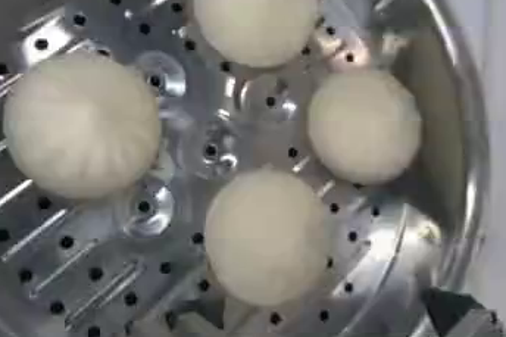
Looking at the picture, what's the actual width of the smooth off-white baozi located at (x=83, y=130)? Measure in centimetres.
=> 6.9 centimetres
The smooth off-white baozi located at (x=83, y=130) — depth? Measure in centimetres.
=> 21.7 centimetres
